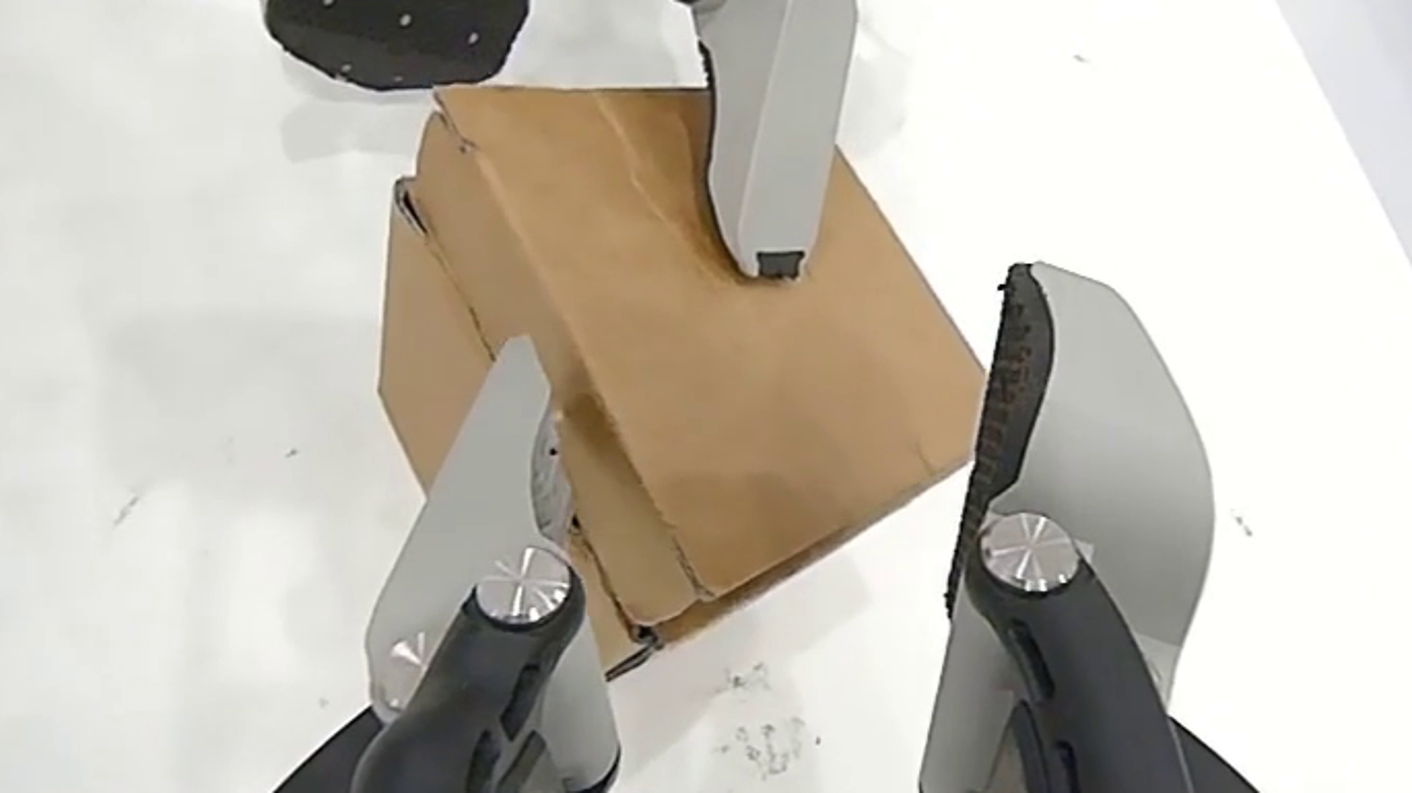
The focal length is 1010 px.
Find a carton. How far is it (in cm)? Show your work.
Position in the image: (802, 417)
Edges: (482, 86), (796, 570)
Size in pixels = sqrt((796 - 482)**2 + (570 - 86)**2) = 577 px
True size ~ 8.7 cm
Depth = focal length * true size / size in pixels = 1010 * 8.7 / 577 = 15.2 cm
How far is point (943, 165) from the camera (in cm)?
31.8
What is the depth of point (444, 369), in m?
0.172
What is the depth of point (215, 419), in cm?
20.4
